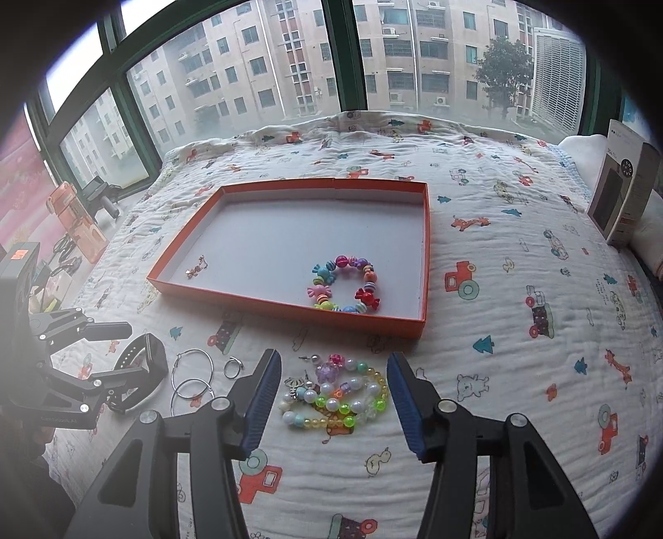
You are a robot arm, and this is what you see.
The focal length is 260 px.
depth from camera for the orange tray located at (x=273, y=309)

About 20.4 cm.

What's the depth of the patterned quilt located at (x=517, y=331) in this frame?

About 17.2 cm.

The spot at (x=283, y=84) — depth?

About 42.3 cm.

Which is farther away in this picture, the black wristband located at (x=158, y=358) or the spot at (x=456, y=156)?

The spot at (x=456, y=156).

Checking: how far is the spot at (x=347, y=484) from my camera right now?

About 12.8 cm.

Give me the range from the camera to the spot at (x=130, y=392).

About 17.8 cm.

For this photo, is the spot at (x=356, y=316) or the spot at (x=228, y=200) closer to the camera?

The spot at (x=356, y=316).

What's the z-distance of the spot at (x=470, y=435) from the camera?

About 5.9 cm.

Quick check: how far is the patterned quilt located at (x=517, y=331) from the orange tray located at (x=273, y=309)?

About 20.8 cm.

